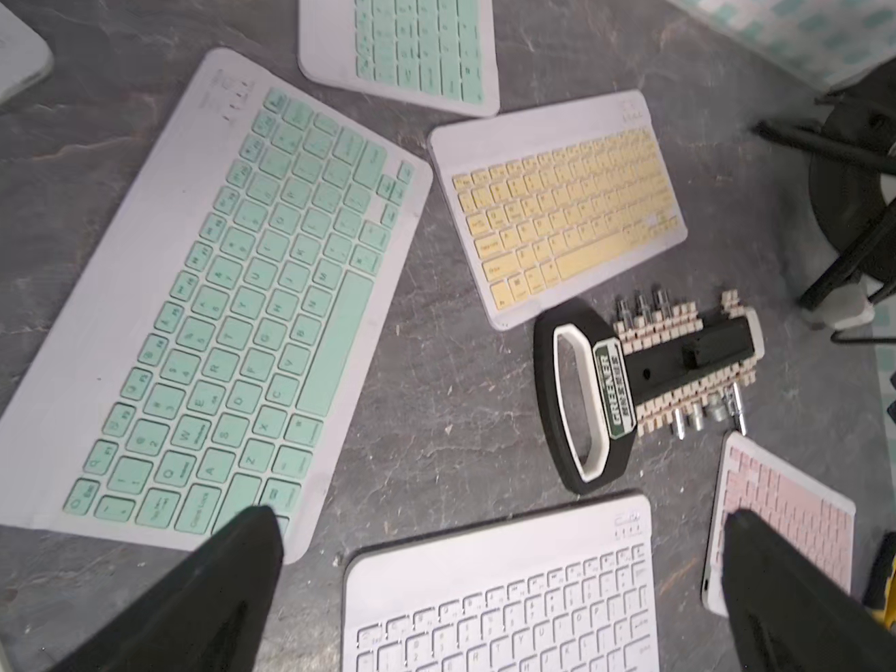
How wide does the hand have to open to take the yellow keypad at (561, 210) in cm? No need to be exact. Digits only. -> 10
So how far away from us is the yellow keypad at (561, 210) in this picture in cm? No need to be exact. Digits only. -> 38
